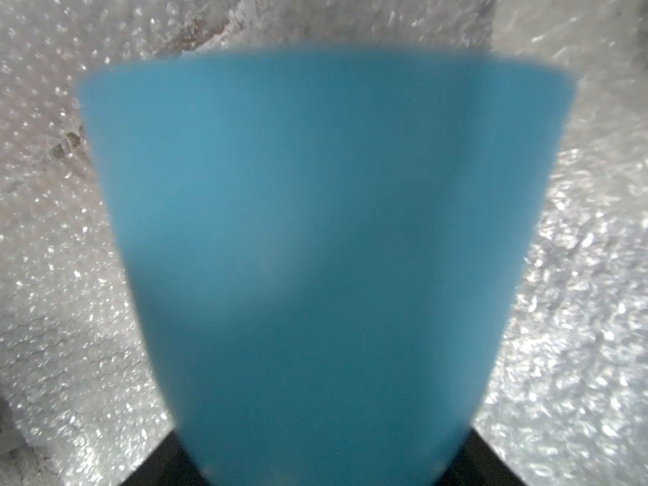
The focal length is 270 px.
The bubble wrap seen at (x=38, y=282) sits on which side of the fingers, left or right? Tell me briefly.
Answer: From the hand's current position, the bubble wrap seen at (x=38, y=282) is to the left.
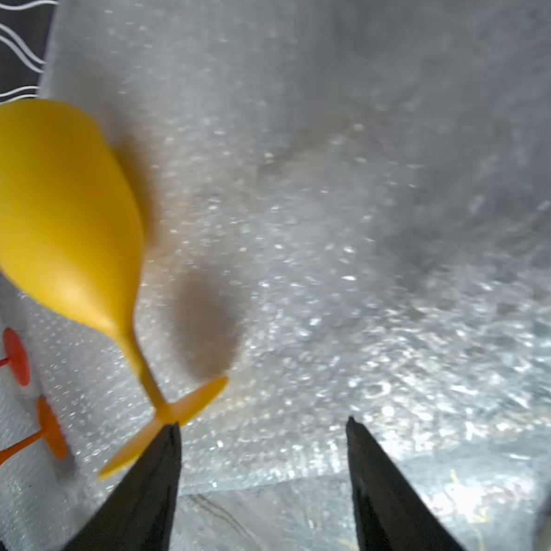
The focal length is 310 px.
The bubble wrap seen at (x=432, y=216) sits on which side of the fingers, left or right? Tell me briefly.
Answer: From the hand's current position, the bubble wrap seen at (x=432, y=216) is to the right.
